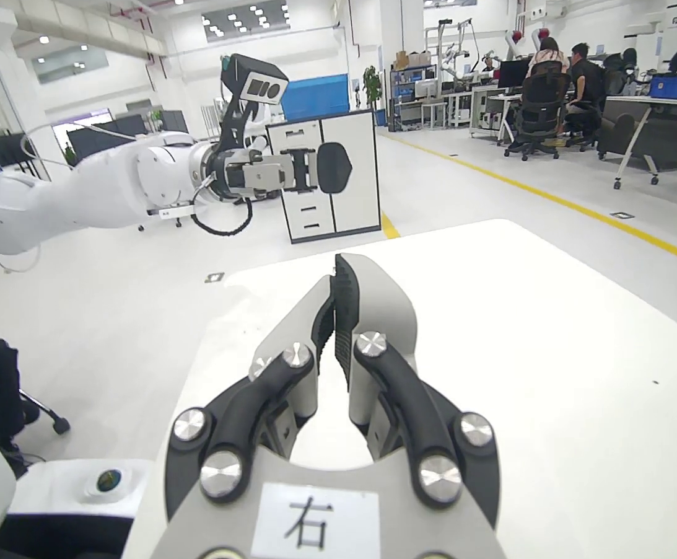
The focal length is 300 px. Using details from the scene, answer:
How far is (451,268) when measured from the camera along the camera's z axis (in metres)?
0.495

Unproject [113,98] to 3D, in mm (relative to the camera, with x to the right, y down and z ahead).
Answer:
(-3923, -3176, 4647)

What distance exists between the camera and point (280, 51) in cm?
500.1

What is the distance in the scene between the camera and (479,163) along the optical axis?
338.4 cm

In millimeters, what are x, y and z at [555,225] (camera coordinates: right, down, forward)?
(1407, -352, 1975)

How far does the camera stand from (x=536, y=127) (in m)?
3.212

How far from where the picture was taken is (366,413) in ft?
0.299

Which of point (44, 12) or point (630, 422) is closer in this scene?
point (630, 422)

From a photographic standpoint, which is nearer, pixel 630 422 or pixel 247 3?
pixel 630 422

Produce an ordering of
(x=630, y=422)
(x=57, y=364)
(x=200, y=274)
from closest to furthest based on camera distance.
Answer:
1. (x=630, y=422)
2. (x=57, y=364)
3. (x=200, y=274)

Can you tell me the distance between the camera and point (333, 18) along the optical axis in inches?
194.34

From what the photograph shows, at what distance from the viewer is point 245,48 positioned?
4896mm

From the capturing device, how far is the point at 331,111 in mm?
1858

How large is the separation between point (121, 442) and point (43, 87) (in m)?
6.543

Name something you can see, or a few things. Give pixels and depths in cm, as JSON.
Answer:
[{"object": "white cabinet", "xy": [347, 210], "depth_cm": 204.1}]

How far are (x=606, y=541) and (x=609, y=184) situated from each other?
121.35 inches

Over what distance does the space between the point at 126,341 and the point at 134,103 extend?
537.1 centimetres

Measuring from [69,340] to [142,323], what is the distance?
1.515 feet
